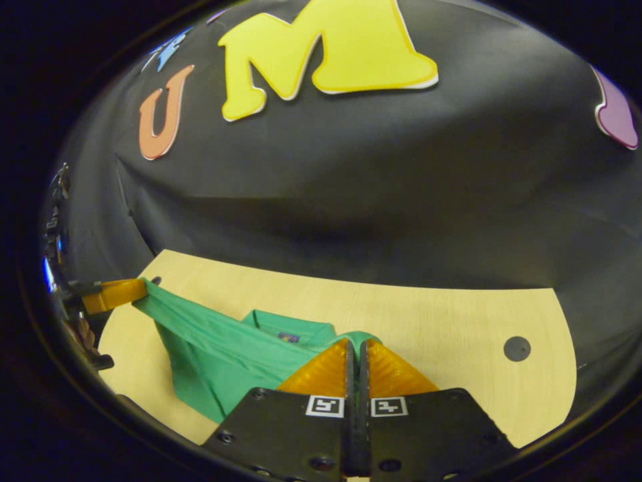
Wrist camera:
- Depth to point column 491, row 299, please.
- It's 28 cm away.
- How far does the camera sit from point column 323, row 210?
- Approximately 35 cm.
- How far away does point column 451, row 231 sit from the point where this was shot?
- Around 28 cm.
